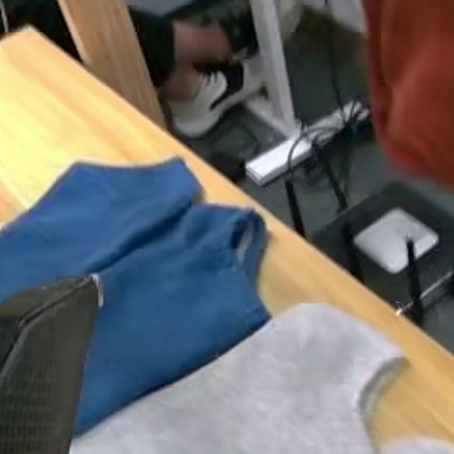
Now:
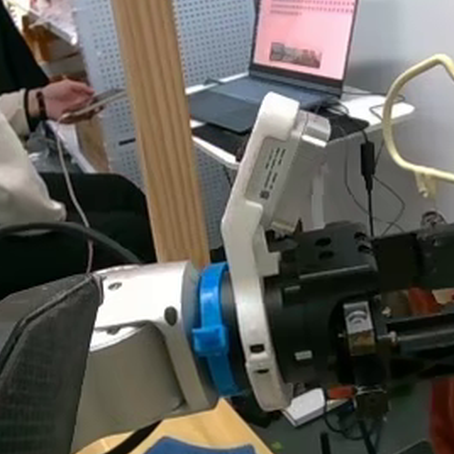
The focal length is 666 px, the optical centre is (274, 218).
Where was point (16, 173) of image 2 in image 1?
out of view
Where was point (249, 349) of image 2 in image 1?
moved
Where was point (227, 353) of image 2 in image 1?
moved
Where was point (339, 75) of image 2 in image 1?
out of view
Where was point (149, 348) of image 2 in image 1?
moved
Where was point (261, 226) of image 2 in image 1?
out of view
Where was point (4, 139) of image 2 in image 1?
out of view
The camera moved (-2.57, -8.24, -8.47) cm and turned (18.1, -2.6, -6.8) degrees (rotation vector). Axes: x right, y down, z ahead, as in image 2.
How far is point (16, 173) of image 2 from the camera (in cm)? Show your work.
In image 1: out of view, so can't triangulate
Estimated depth: about 104.8 cm
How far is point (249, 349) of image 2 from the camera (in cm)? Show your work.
In image 1: it moved, so can't triangulate
Estimated depth: about 24.6 cm
